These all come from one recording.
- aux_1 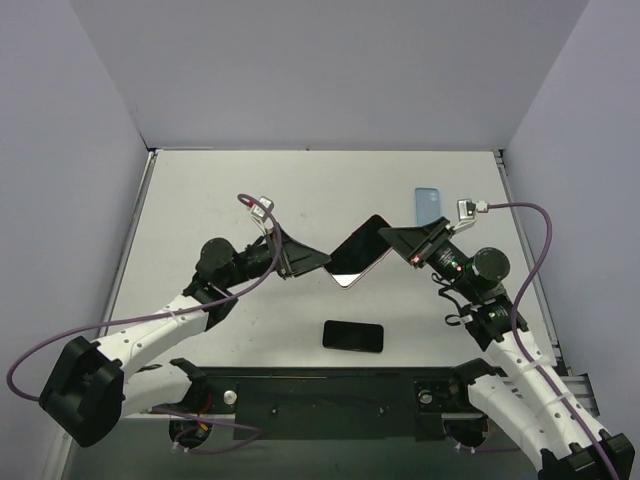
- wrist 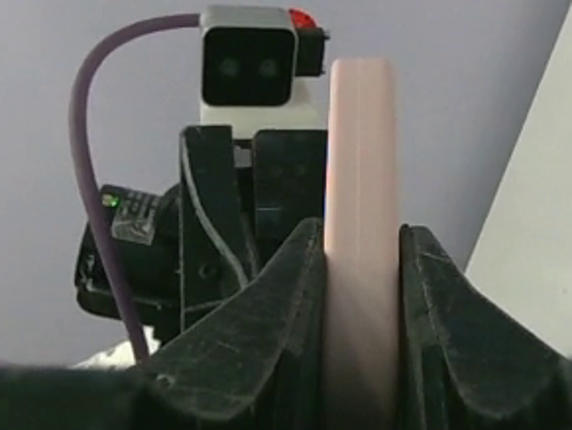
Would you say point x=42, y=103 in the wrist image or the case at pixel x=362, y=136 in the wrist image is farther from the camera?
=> point x=42, y=103 in the wrist image
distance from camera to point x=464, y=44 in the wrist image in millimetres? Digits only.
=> 853
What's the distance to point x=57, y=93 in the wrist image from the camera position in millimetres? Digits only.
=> 801
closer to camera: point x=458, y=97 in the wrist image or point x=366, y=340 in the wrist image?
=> point x=366, y=340 in the wrist image
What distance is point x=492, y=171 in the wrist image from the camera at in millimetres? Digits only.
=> 882
